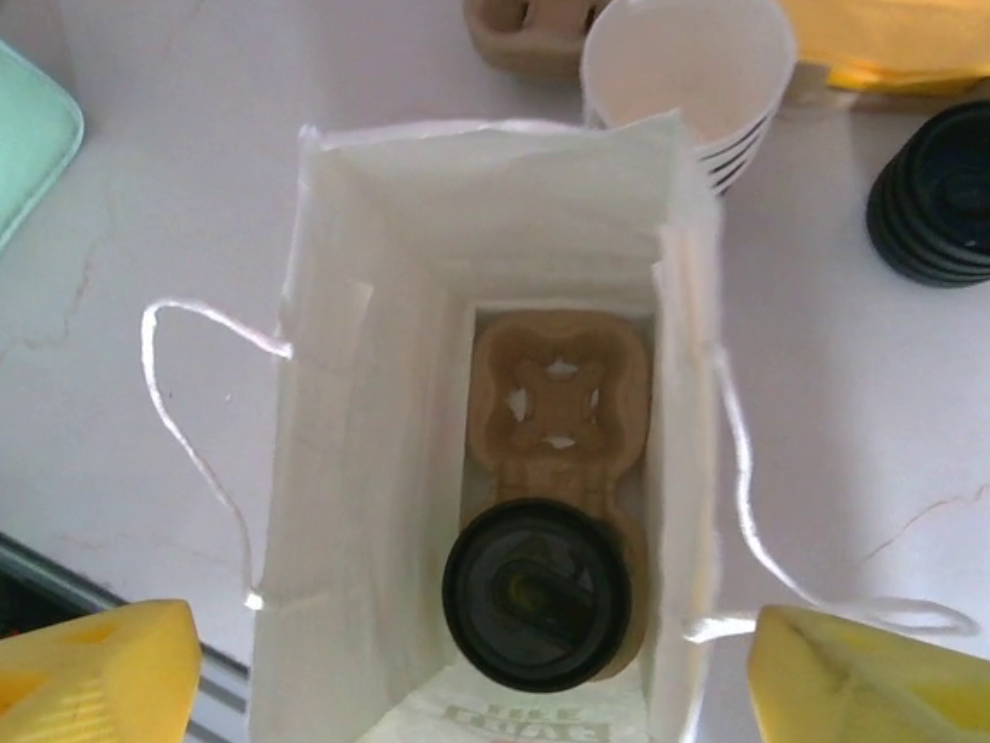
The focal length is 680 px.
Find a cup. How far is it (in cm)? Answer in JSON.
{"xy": [701, 47], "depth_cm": 29.4}
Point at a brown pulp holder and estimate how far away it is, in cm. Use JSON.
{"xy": [578, 366], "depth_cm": 43.4}
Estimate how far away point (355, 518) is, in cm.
26.4
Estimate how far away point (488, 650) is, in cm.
30.8
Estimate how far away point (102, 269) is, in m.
0.536
